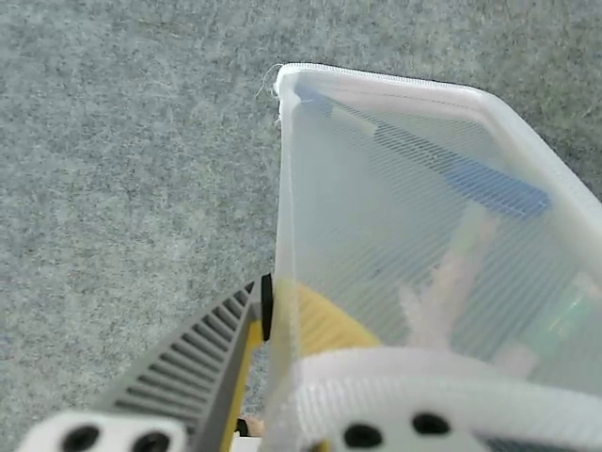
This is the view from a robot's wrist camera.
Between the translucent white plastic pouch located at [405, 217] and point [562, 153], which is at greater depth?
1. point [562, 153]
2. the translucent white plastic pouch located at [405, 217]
1
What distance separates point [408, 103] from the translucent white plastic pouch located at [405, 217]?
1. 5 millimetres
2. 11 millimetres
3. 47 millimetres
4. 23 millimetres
3
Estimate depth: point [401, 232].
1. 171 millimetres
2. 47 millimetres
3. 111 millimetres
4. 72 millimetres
1
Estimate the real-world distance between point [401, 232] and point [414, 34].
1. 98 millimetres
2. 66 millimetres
1
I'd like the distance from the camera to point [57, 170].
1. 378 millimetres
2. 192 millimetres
2
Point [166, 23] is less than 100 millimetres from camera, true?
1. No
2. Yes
1
